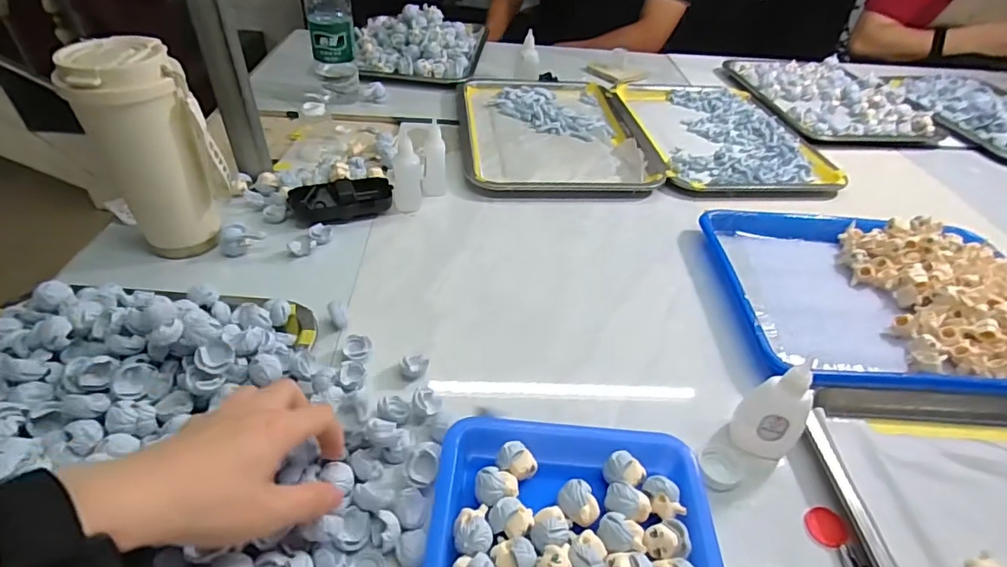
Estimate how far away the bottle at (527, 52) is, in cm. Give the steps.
Endpoints: (529, 29), (527, 80)
Actual span ≈ 8.9 cm
Span in pixels = √((529 - 527)² + (80 - 29)²) = 51 px
Focal length ≈ 510 px
Depth = focal length × actual span / span in pixels = 510 × 8.9 / 51 = 89.0 cm
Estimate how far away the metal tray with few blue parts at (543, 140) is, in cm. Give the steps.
Endpoints: (460, 145), (658, 152)
Actual span ≈ 30.3 cm
Span in pixels = √((658 - 460)² + (152 - 145)²) = 198 px
Depth = focal length × actual span / span in pixels = 510 × 30.3 / 198 = 78.0 cm
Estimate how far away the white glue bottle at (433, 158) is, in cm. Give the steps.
Endpoints: (434, 119), (433, 196)
Actual span ≈ 9.3 cm
Span in pixels = √((434 - 433)² + (196 - 119)²) = 77 px
Depth = focal length × actual span / span in pixels = 510 × 9.3 / 77 = 61.6 cm
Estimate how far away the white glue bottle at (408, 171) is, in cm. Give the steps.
Endpoints: (407, 129), (407, 213)
Actual span ≈ 9.6 cm
Span in pixels = 213 - 129 = 84 px
Depth = focal length × actual span / span in pixels = 510 × 9.6 / 84 = 58.3 cm
